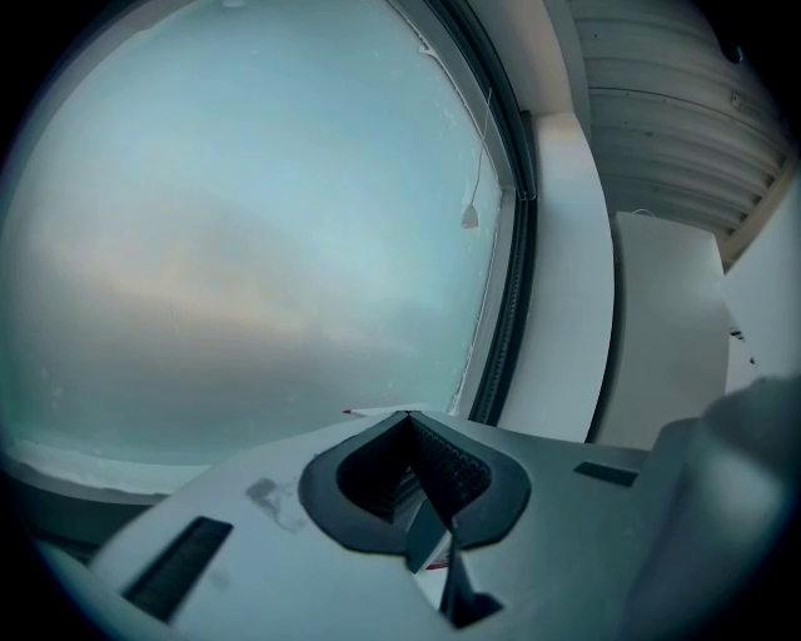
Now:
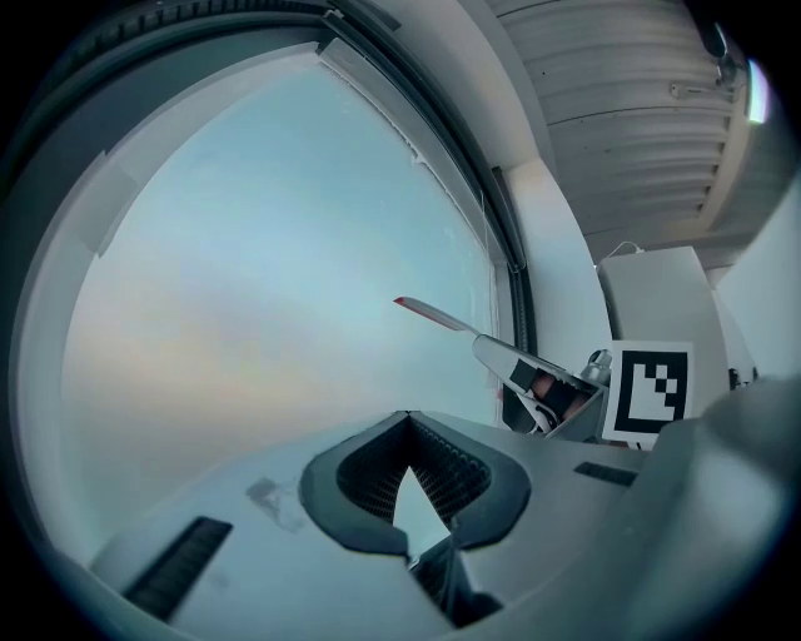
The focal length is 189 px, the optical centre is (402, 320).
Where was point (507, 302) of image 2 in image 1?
[509, 227]
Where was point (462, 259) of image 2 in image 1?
[463, 151]
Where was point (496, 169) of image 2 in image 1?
[524, 112]
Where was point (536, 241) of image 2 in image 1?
[552, 183]
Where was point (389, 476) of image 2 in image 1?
on the gripper
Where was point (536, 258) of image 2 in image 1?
[549, 198]
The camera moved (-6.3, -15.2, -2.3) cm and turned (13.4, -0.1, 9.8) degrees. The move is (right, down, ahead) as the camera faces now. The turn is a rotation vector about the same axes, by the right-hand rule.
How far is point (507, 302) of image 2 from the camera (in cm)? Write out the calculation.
Match in image 1: (509, 227)
Lens distortion: too large to triangulate
Depth by eye ≈ 58.5 cm
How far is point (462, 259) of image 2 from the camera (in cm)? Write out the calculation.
Match in image 1: (463, 151)
Lens distortion: too large to triangulate
Depth by eye ≈ 40.6 cm
